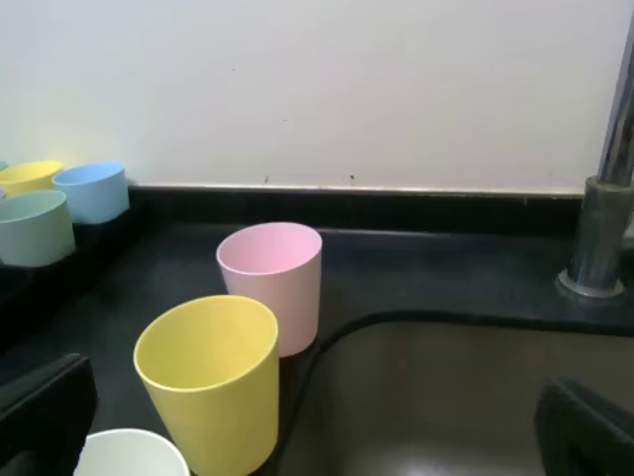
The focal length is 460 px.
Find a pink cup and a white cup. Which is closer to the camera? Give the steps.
Pink cup: pixel (273, 284), depth ≈ 29.9 cm
White cup: pixel (129, 454), depth ≈ 26.2 cm
Comparison: 26.2 < 29.9
Closer: white cup
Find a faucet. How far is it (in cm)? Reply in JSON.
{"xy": [624, 156], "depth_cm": 33.5}
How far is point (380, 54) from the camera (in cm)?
43.8
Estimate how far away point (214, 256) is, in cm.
48.5
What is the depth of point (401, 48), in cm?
43.1
